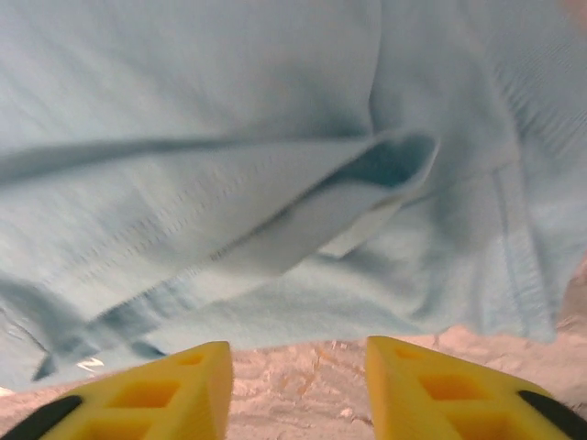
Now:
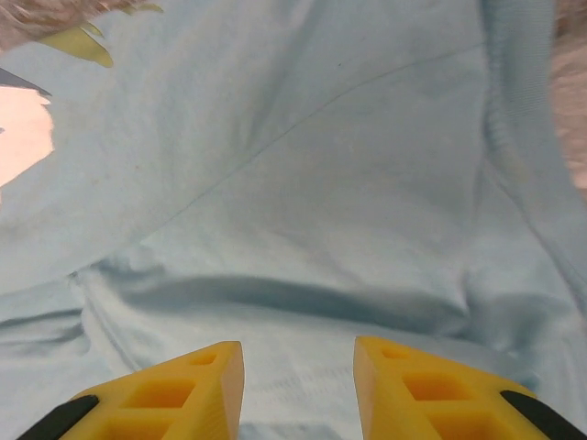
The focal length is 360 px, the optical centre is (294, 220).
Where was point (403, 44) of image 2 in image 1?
out of view
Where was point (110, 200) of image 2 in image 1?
out of view
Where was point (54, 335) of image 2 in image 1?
out of view
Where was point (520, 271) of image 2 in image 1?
[451, 95]
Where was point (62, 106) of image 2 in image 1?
out of view
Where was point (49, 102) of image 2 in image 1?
out of view
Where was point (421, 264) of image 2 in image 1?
[323, 92]
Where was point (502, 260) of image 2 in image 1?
[428, 80]
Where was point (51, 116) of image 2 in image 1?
out of view
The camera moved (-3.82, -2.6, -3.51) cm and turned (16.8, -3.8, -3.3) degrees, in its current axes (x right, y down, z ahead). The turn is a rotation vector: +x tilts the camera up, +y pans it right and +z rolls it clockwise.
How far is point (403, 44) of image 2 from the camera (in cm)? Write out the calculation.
Same point in image 1: out of view, so can't triangulate
Depth by eye ≈ 15.5 cm
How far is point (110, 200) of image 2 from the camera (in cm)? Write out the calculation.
Same point in image 1: out of view, so can't triangulate
Depth by eye ≈ 17.7 cm
